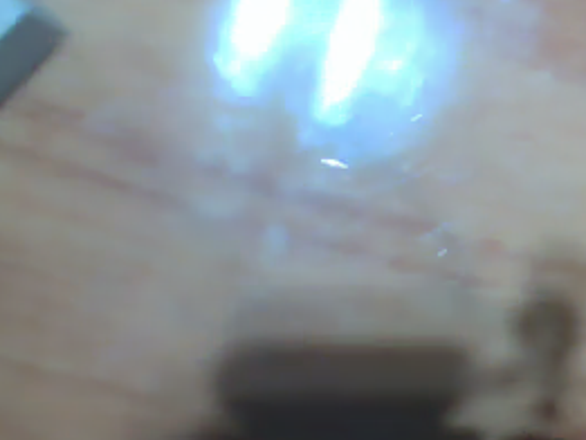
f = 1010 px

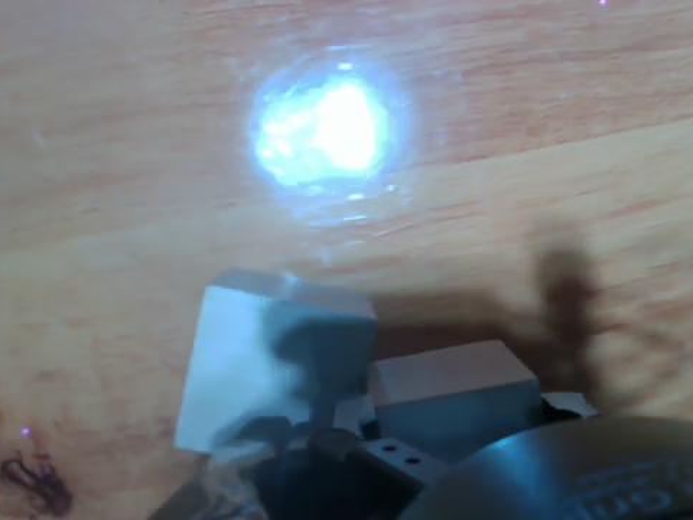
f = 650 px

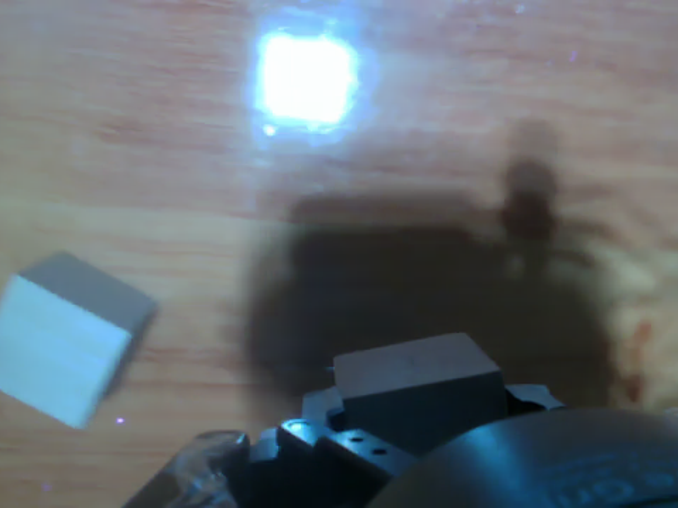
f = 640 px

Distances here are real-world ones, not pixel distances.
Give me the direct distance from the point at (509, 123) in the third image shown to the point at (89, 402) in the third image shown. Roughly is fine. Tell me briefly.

Around 263mm, point to point.

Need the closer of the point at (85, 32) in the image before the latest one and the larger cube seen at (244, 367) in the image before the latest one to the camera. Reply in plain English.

the larger cube seen at (244, 367) in the image before the latest one

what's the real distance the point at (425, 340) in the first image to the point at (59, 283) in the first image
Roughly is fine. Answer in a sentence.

They're about 150mm apart.

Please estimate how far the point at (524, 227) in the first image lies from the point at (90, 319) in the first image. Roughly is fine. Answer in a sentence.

That's roughly 181mm.

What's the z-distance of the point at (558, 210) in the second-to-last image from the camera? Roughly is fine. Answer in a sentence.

It's 284mm away.

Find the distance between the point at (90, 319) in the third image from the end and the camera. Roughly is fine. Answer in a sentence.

Its depth is about 420mm.

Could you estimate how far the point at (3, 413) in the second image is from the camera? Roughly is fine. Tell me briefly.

Approximately 279mm.

